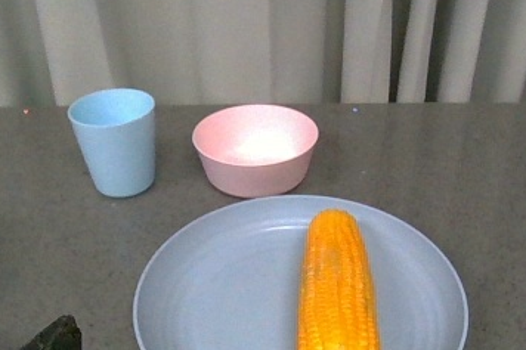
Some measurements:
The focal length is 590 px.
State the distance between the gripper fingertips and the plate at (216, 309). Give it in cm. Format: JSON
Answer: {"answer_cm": 32.7}
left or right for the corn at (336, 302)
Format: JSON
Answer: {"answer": "right"}
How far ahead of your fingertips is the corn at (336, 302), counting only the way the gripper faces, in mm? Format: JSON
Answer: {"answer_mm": 206}
